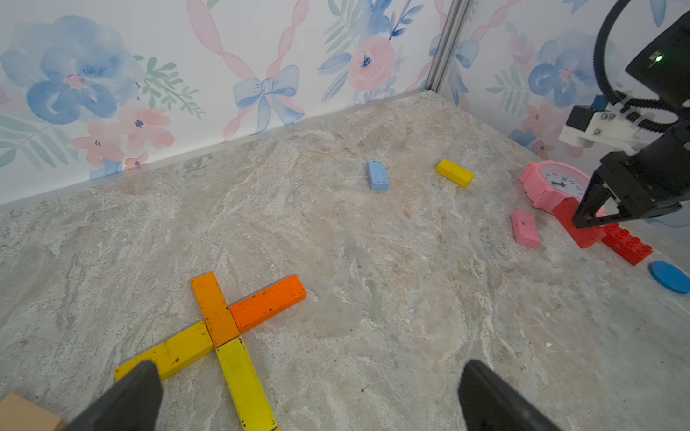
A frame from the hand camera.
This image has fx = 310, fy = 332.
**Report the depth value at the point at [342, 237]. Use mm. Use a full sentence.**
The estimated depth of the point at [342, 237] from the camera is 468mm.

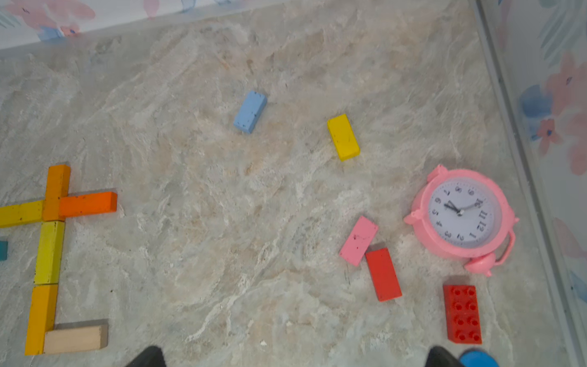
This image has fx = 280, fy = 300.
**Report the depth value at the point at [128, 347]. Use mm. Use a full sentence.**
The estimated depth of the point at [128, 347] from the camera is 389mm.

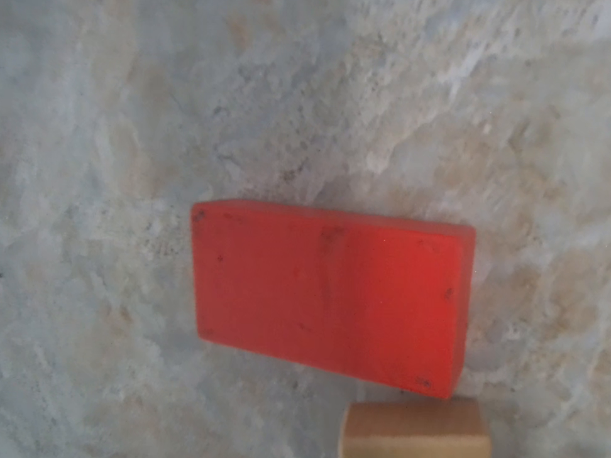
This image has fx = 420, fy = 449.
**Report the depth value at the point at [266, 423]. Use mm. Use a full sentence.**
The estimated depth of the point at [266, 423] from the camera is 120mm.

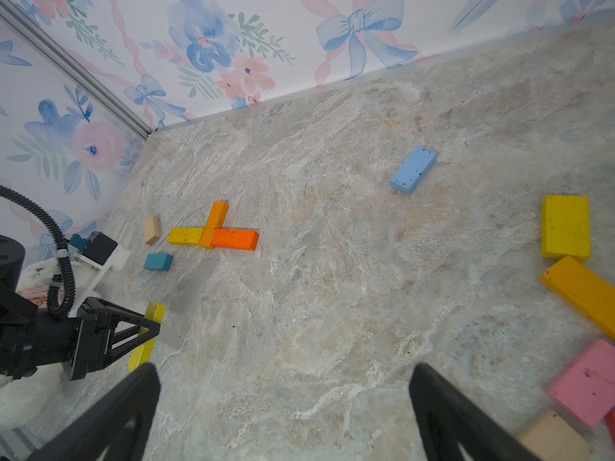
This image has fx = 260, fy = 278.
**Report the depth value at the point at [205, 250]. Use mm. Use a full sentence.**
The estimated depth of the point at [205, 250] from the camera is 469mm.

